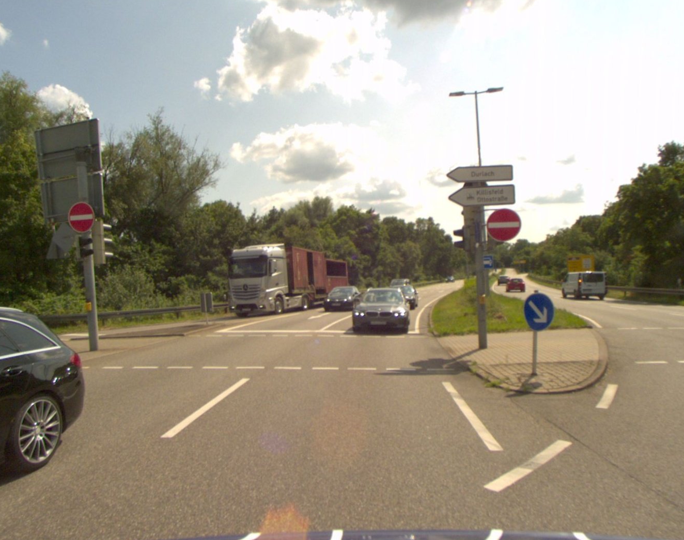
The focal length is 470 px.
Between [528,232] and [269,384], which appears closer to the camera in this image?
[269,384]

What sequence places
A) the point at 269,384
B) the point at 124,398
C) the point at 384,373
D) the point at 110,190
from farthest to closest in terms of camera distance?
the point at 110,190, the point at 384,373, the point at 269,384, the point at 124,398

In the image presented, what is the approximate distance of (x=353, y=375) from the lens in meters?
8.76

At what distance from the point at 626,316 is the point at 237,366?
16.6 m

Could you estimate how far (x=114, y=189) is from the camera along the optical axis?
129 feet

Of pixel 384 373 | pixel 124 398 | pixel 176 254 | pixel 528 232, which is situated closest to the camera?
pixel 124 398

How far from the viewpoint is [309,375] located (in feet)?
28.4

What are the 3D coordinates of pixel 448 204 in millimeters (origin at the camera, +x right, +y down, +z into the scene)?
(2413, -1462, 10791)

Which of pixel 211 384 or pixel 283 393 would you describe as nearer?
pixel 283 393

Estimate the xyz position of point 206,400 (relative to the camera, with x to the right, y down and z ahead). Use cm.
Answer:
(-202, 195, 688)

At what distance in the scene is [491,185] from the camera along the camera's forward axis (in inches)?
423

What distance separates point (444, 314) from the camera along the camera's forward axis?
21.5 m

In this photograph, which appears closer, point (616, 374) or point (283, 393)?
point (283, 393)

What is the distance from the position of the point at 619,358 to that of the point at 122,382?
31.8 ft

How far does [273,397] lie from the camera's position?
706 cm

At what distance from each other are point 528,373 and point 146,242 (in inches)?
1589

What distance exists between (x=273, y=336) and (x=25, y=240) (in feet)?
60.1

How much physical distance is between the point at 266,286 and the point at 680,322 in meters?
17.7

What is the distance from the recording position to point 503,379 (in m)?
7.69

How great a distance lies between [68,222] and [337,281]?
25451 millimetres

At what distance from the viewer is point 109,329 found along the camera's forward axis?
21.4m

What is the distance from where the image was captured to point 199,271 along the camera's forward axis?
131ft

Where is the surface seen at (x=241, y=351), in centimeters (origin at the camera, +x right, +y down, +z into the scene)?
(-258, 209, 1188)
